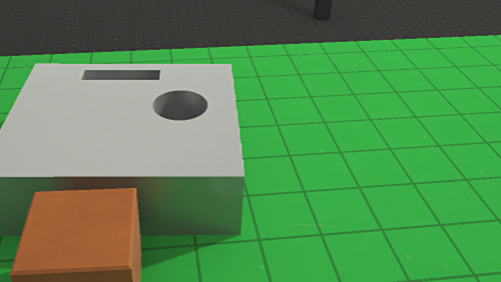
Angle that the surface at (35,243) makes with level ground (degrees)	0°
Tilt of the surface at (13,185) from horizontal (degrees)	90°
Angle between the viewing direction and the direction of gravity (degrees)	53°
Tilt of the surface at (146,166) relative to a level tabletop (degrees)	0°
